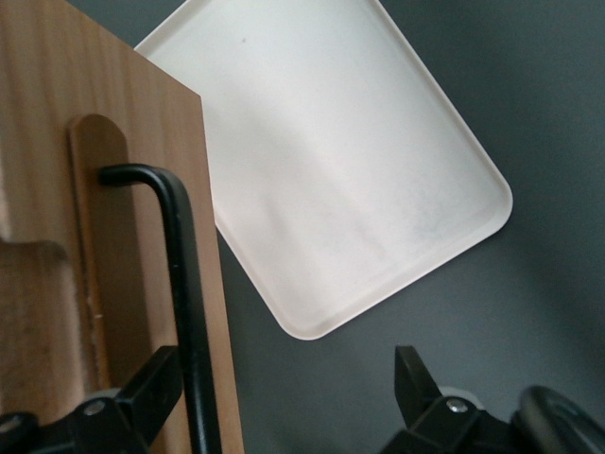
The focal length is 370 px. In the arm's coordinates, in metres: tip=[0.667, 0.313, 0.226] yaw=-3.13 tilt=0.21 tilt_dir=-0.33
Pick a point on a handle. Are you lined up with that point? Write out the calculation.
Handle: pixel (183, 284)
Going straight down, the gripper lands at: (342, 263)
Offset right in the picture ≈ -0.034 m
Offset up in the picture ≈ 0.032 m, ignoring height (the point only appears below the landing spot because of the viewpoint)
Picture right, in the arm's axes = (cos(yaw), sin(yaw)) = (cos(-3.13), sin(-3.13)) = (-1.000, -0.012)
Picture up, in the arm's axes = (-sin(yaw), cos(yaw)) = (0.012, -1.000)
Move = offset right · picture right + offset up · picture up = -0.034 · (-1.000, -0.012) + 0.032 · (0.012, -1.000) = (0.034, -0.032) m
New position = tip + move = (0.667, 0.313) + (0.034, -0.032) = (0.701, 0.281) m
Length of the move = √(0.034² + (-0.032)²) = 0.047 m
Lined up (within 0.02 m)? 0.047 ≥ 0.02, so no
